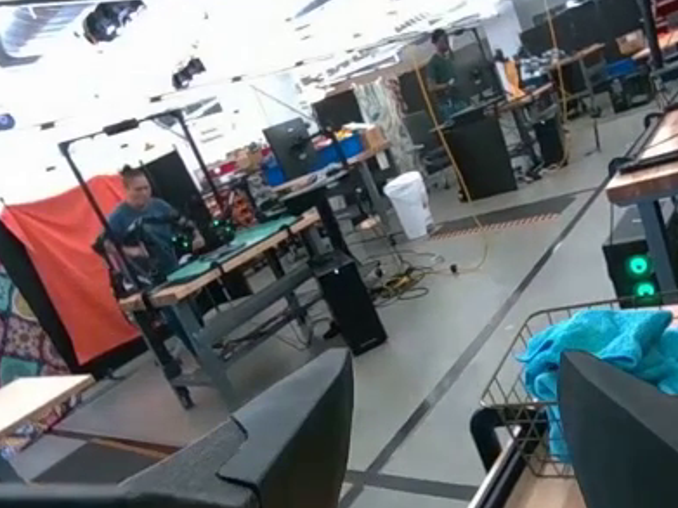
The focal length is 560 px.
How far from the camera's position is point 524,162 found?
5.83 metres

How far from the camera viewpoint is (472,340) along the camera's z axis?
3.11 meters

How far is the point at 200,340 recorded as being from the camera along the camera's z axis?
3618mm

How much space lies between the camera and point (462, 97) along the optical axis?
5836 millimetres

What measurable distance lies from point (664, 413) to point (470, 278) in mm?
4122

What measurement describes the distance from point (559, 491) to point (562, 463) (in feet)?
0.14

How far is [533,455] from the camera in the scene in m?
0.66

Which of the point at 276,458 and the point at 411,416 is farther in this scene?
the point at 411,416

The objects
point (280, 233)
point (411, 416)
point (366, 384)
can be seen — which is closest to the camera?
point (411, 416)

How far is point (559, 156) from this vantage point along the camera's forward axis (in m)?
5.71

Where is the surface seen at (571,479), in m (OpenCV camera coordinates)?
(0.263, 0.256, 0.597)

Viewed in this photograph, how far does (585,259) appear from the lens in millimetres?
3468

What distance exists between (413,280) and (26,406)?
9.789 feet

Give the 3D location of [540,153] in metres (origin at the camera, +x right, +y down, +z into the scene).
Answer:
(2.131, -1.066, 5.774)

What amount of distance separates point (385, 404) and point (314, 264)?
133.1 centimetres

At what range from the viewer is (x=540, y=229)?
4.44m

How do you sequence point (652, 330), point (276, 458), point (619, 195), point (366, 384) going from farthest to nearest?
1. point (366, 384)
2. point (619, 195)
3. point (652, 330)
4. point (276, 458)

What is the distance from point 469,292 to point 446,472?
6.212ft

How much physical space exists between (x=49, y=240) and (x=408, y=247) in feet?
10.34

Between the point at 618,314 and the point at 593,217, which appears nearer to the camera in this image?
the point at 618,314

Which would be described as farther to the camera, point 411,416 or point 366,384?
point 366,384

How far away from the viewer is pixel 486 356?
9.368ft

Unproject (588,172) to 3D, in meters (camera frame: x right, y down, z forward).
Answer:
(2.439, -0.801, 5.260)
